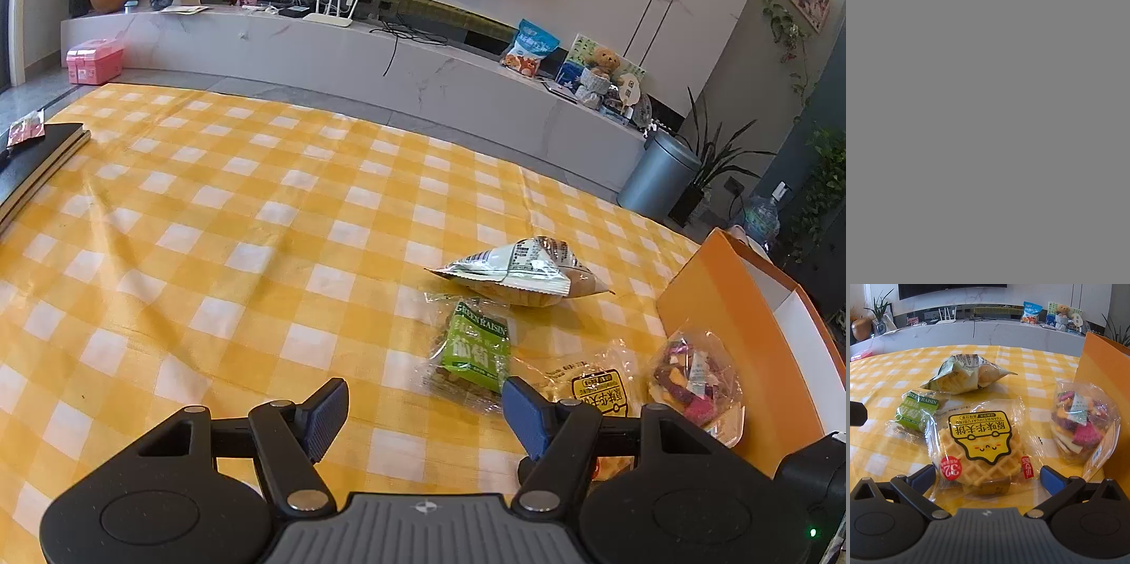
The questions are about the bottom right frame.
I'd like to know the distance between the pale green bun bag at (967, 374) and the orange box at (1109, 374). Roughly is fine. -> The distance is about 17 cm.
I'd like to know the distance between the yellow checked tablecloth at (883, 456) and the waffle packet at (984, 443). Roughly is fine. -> The distance is about 12 cm.
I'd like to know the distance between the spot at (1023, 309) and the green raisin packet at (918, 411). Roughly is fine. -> The distance is about 168 cm.
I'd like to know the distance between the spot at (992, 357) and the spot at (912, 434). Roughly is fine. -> The distance is about 25 cm.
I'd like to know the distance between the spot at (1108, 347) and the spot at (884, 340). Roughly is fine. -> The distance is about 204 cm.
